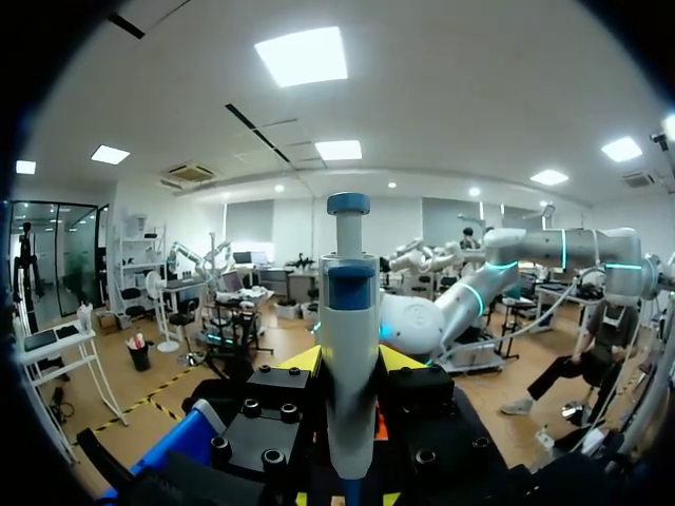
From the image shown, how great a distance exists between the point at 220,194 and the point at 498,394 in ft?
19.37

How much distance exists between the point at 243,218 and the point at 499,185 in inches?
238.21

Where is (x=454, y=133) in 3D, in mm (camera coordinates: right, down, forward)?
(1270, -1570, 2133)

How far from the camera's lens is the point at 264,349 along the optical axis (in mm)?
2431

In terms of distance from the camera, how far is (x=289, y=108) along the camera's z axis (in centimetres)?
178.4

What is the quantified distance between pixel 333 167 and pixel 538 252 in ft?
11.91

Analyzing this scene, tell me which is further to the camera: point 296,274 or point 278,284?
point 278,284

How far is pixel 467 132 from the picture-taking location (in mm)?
2038

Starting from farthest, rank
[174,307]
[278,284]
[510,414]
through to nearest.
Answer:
[278,284]
[174,307]
[510,414]

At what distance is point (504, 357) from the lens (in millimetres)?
1968

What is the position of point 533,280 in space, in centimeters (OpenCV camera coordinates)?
(326.9, 29.7, 295.3)

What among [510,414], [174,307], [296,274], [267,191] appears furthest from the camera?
[267,191]

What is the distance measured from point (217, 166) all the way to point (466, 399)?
411.5 centimetres

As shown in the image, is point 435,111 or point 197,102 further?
point 435,111

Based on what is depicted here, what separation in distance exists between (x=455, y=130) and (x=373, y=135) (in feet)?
3.32

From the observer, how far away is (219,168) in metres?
3.13

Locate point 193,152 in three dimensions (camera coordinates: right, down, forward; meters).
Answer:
(-2.192, -1.590, 2.321)

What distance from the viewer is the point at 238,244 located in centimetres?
543.6

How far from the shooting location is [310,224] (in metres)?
5.30

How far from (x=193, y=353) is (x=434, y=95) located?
3.70 metres

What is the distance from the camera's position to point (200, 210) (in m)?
4.87

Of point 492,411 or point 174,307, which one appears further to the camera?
point 174,307

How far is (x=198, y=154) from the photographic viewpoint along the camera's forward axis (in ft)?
7.95
